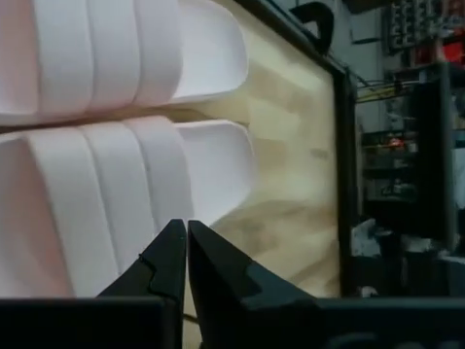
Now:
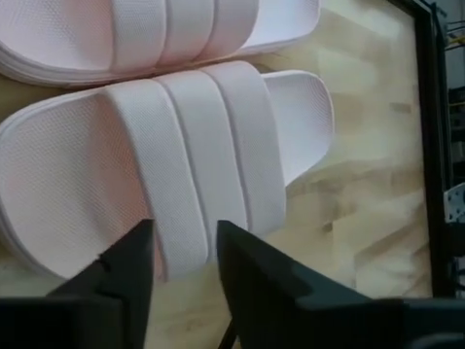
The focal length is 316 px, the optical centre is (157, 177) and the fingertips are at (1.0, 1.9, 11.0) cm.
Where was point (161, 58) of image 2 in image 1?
[90, 106]
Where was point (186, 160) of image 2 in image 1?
[101, 205]
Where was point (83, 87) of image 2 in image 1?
[7, 129]
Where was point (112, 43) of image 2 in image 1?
[38, 90]
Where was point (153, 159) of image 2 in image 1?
[68, 204]
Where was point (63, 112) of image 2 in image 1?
out of view
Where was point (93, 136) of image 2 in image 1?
[12, 179]
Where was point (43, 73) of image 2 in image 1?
out of view
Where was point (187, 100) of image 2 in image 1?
[106, 150]
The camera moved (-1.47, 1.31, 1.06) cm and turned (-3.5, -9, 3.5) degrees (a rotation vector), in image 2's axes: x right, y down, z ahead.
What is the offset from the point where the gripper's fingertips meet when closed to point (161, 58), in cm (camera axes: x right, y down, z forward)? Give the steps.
Match in image 1: (90, 106)
Lens distortion: small
With the camera's turn undone = (90, 106) rotated by (3.5, 9, -3.5) degrees = (135, 90)
Disparity in y = 90 - 58 = 32 px
Pixels from centre = 90 - 177 = -87 px
Depth = (focal length × move down - pixels from centre × move ahead) / disparity = (316 × 1.31 - (-87) × 1.06) / 32 = (413.96 - (-92.22)) / 32 = 506.18 / 32 = 15.8 cm
Right of the camera = (x - centre x) × depth / focal length = (161 - 157) × 15.8 / 316 = 0.2 cm
Down from the camera = (y - centre y) × depth / focal length = (58 - 177) × 15.8 / 316 = -6.0 cm
Offset = (right, down, depth) - fingertips = (0.2, -6.0, 15.8) - (1.0, 1.9, 11.0) = (-0.8, -7.9, 4.8) cm
Would the fingertips close on that exact spot? no
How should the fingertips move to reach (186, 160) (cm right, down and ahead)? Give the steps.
Match in image 1: (101, 205)
Lens distortion: small
With the camera's turn undone = (101, 205) rotated by (3.5, 9, -3.5) degrees = (152, 187)
Disparity in x = 152 - 186 = -34 px
Pixels from centre = 152 - 157 = -5 px
Depth = (focal length × move right - pixels from centre × move ahead) / disparity = (316 × (-1.47) - (-5) × 1.06) / (-34) = (-464.52 - (-5.3)) / (-34) = -459.22 / (-34) = 13.5 cm
Right of the camera = (x - centre x) × depth / focal length = (186 - 157) × 13.5 / 316 = 1.2 cm
Down from the camera = (y - centre y) × depth / focal length = (160 - 177) × 13.5 / 316 = -0.7 cm
Offset = (right, down, depth) - fingertips = (1.2, -0.7, 13.5) - (1.0, 1.9, 11.0) = (0.2, -2.6, 2.5) cm
Would the fingertips close on that exact spot? no
